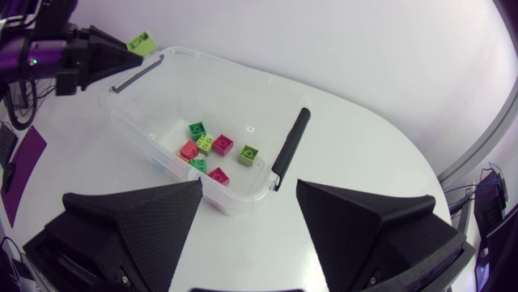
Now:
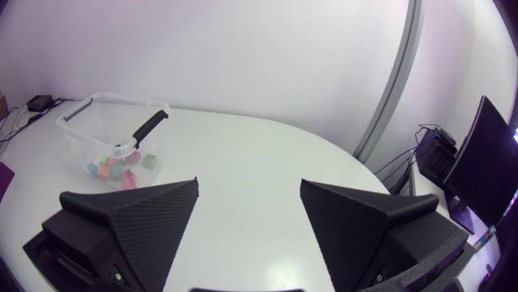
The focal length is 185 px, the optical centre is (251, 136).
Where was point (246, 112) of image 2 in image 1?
[356, 95]
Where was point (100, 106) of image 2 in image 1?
[175, 64]
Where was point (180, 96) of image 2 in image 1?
[282, 58]
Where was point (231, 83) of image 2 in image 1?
[350, 59]
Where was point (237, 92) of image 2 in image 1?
[354, 70]
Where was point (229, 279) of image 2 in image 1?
out of view
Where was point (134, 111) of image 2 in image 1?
[240, 85]
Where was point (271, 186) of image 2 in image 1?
hidden
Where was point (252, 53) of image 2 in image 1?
[383, 30]
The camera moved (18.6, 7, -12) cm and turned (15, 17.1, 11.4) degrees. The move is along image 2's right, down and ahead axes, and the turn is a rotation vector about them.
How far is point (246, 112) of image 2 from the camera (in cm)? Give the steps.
Same point in image 1: (356, 95)
Lens distortion: too large to triangulate
Depth by eye: about 79.3 cm
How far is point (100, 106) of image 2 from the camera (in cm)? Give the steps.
Same point in image 1: (175, 64)
Lens distortion: too large to triangulate
Depth by eye: about 40.9 cm
